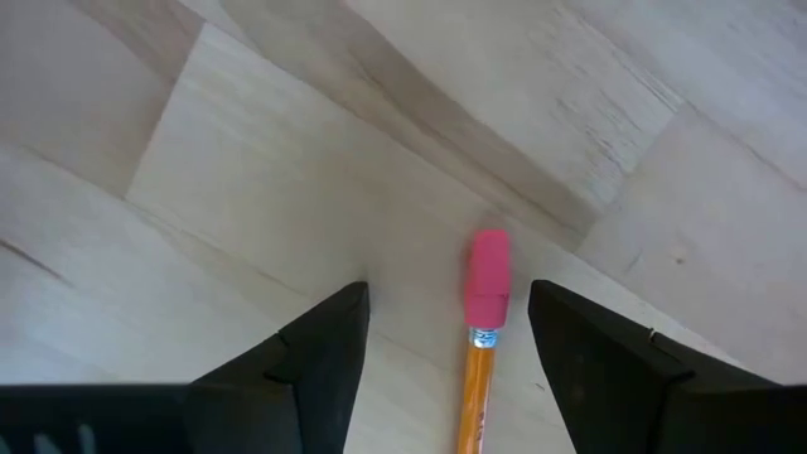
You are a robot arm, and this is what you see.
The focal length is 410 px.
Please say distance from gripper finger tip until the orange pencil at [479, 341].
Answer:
Around 0.6 inches to the orange pencil at [479, 341].
